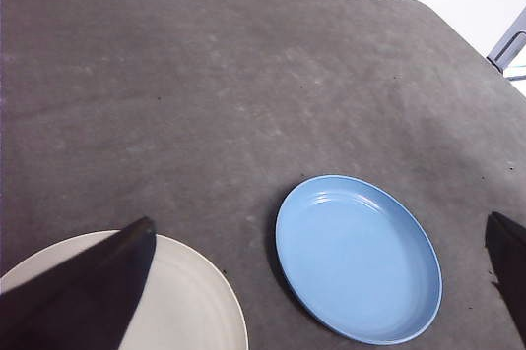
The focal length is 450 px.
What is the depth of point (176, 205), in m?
0.462
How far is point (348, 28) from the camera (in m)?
0.916
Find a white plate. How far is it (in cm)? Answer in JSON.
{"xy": [189, 314], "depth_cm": 39.0}
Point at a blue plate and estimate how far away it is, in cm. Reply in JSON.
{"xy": [358, 257], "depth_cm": 50.1}
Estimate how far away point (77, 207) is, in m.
0.418
